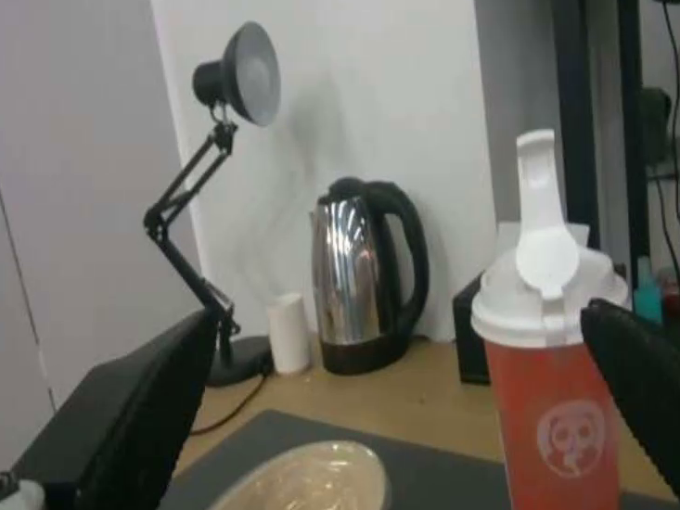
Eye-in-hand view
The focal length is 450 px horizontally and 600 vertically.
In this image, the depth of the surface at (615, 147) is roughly 45in.
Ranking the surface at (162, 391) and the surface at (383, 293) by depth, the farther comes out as the surface at (383, 293).
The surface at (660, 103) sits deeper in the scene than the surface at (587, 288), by 45in.
